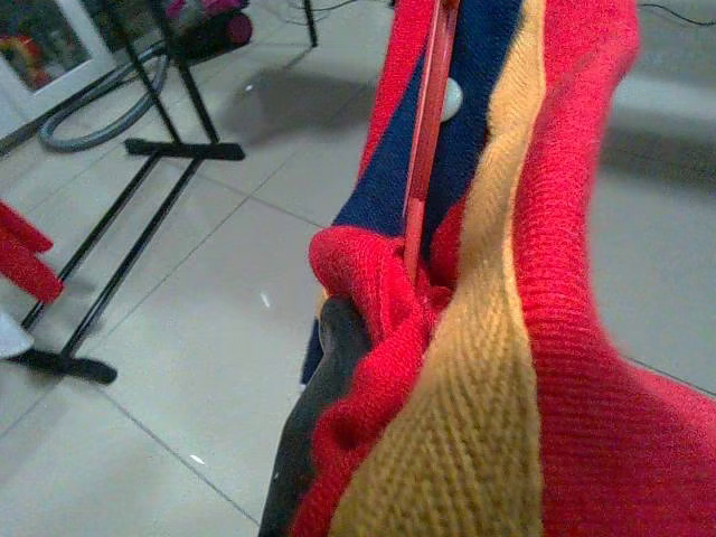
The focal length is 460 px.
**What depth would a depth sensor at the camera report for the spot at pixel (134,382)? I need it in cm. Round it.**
Somewhere near 85 cm.

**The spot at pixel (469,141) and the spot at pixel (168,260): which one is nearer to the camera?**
Should be the spot at pixel (469,141).

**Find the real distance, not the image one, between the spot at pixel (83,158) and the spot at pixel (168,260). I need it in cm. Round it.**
Straight line: 51 cm.

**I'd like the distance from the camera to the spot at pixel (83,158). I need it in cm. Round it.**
It's 126 cm away.

